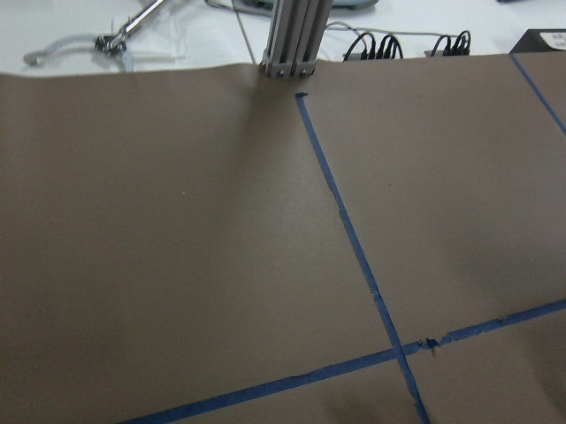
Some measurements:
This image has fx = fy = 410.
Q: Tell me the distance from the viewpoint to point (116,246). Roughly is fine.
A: About 40cm.
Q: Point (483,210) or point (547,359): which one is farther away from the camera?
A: Point (483,210).
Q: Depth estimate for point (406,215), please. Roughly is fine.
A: About 48cm.
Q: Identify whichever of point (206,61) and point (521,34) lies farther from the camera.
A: Point (521,34).
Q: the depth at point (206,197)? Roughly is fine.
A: About 44cm.
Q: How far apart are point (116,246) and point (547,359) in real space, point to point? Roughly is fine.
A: About 46cm.
